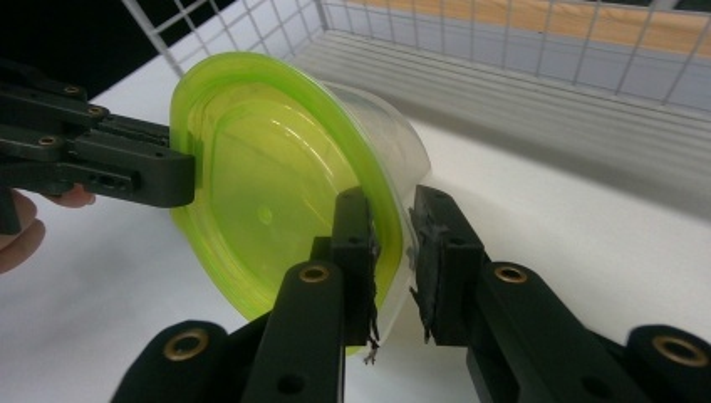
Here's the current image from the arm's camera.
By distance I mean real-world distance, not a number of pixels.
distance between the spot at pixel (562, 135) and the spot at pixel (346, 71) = 18.1 cm
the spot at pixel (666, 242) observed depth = 17.3 cm
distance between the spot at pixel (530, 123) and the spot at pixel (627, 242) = 9.5 cm
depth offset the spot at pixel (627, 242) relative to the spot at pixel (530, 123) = -5.9 cm
